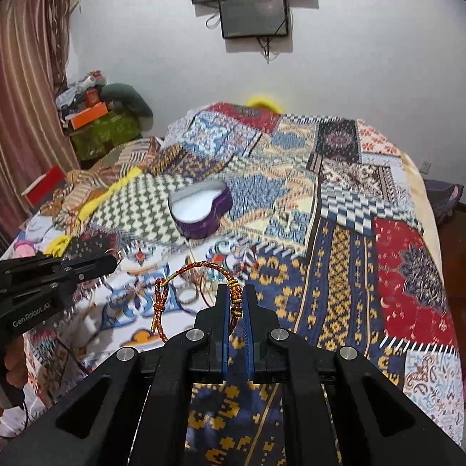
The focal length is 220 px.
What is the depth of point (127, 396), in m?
0.049
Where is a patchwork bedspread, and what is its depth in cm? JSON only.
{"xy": [323, 227], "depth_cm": 27.2}
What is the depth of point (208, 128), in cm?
60.2
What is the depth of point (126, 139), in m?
1.509
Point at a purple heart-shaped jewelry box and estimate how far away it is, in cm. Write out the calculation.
Location: (198, 206)
Edges: (174, 220), (231, 197)
Size in pixels = √((231 − 174)² + (220 − 197)²) = 61 px
Actual size ≈ 9.3 cm
Depth = focal length × actual size / size in pixels = 220 × 9.3 / 61 = 33.5 cm
